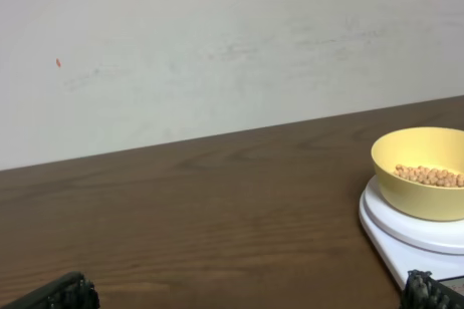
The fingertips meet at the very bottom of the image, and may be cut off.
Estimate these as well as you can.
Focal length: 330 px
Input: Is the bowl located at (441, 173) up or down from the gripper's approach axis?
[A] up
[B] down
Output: [B]
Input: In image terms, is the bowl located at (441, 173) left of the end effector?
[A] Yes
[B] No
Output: [B]
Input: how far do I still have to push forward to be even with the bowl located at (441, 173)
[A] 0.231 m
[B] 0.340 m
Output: [A]
